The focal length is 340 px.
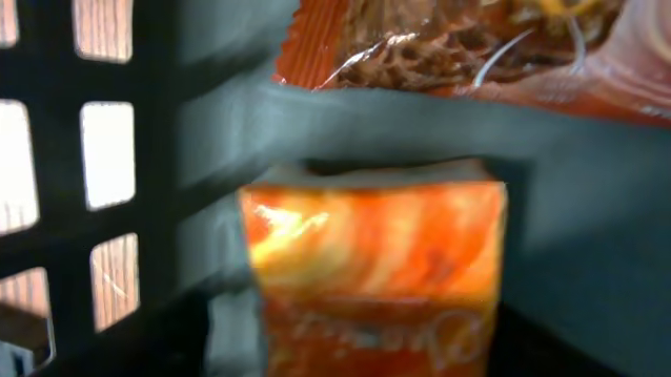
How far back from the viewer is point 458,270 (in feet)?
0.228

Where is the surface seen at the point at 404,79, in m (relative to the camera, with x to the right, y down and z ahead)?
(0.014, -0.023, 0.072)

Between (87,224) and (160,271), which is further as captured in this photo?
(160,271)

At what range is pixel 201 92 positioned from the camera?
0.096 meters

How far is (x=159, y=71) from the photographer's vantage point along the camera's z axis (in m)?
0.089

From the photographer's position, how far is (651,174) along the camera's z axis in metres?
0.075

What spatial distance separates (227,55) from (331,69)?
0.036 meters

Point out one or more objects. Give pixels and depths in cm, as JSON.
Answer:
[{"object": "dark basket", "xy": [158, 156], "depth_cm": 9.5}, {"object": "orange packet", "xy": [372, 263], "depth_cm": 7.0}, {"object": "noodle-print packet", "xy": [472, 42], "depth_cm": 6.4}]

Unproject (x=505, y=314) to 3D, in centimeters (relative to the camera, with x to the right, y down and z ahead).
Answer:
(3.9, 2.9, 7.7)

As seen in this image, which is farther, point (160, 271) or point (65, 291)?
point (160, 271)

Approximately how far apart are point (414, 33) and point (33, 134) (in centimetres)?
7.8

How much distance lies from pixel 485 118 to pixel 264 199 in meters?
0.055

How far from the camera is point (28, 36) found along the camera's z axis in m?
0.063

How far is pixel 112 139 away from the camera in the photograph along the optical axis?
0.090 meters

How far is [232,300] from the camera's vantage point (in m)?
0.116

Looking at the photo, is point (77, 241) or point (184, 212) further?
point (184, 212)

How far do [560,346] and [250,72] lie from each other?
0.095 meters

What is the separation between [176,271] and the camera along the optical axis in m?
0.109
